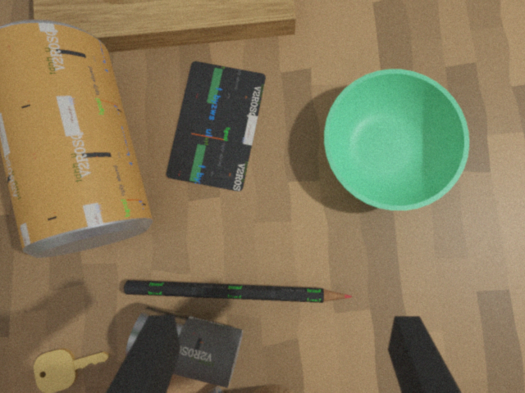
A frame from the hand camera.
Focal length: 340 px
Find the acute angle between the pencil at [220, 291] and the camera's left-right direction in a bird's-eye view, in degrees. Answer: 3
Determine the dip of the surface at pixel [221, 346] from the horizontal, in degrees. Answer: 34
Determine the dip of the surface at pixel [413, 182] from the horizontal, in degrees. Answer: 44
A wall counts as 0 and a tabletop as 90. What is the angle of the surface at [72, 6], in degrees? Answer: 90
